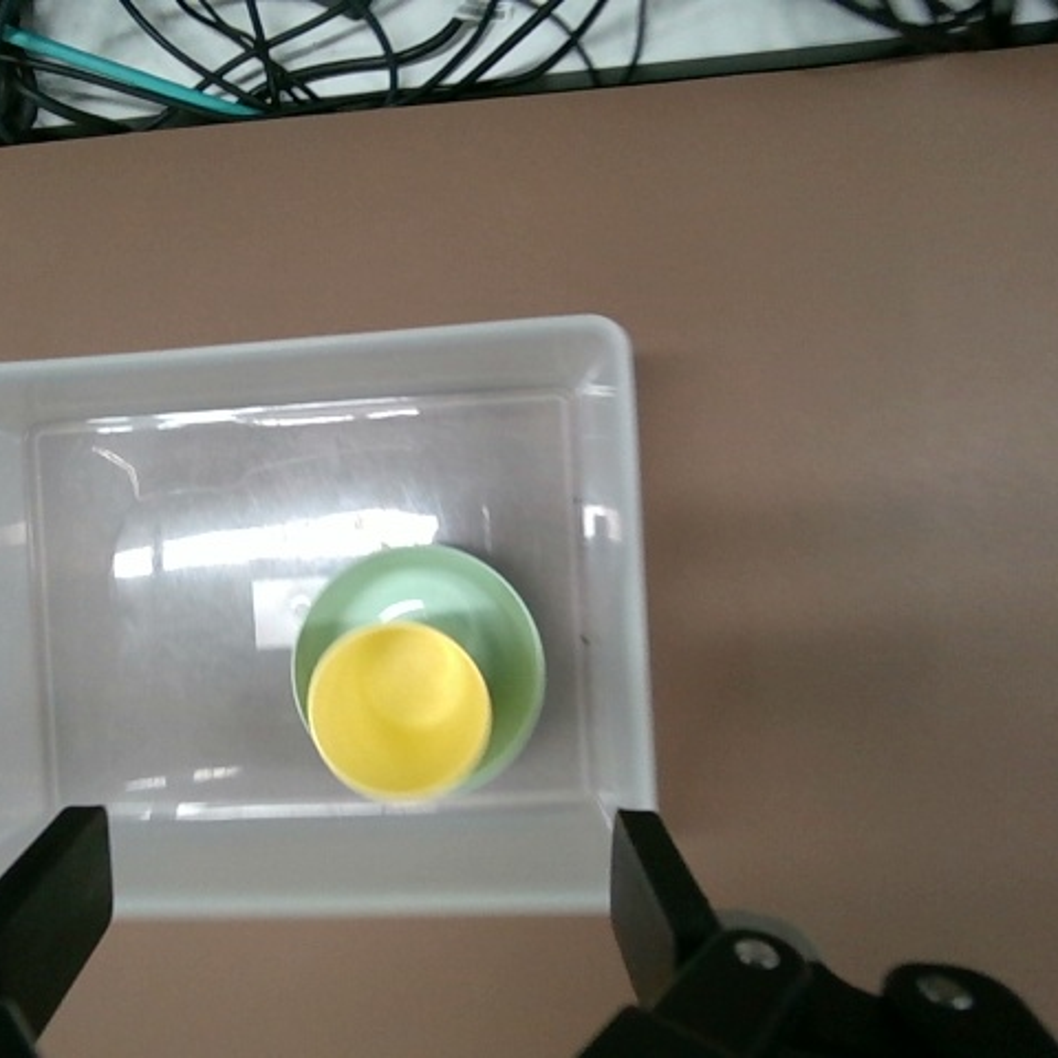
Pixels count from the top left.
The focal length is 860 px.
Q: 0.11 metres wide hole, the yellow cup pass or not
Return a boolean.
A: True
